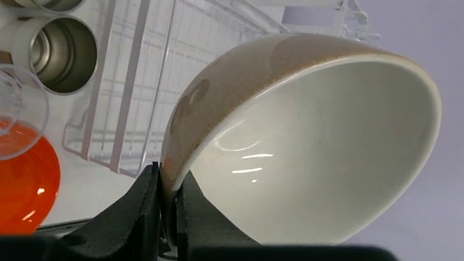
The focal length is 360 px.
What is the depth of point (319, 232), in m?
0.177
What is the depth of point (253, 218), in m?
0.182
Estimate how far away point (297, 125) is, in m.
0.186
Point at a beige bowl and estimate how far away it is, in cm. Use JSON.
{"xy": [301, 132], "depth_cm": 18.7}
